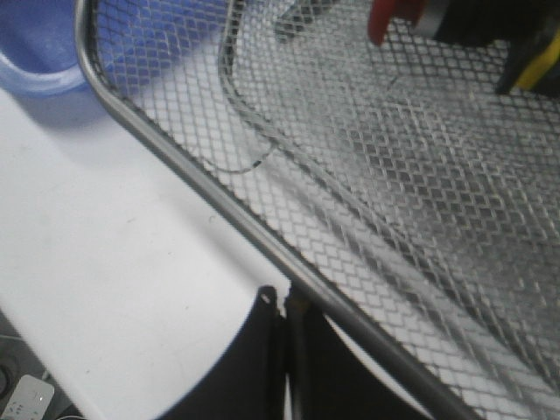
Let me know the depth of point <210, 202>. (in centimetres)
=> Around 11.3 centimetres.
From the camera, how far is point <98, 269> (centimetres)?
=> Around 20.5 centimetres.
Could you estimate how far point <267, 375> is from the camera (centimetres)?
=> Around 7.3 centimetres.
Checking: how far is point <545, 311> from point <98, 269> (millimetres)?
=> Around 202 millimetres.
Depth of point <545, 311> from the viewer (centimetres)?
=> Around 18.8 centimetres.
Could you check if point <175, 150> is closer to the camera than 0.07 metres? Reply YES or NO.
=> NO.
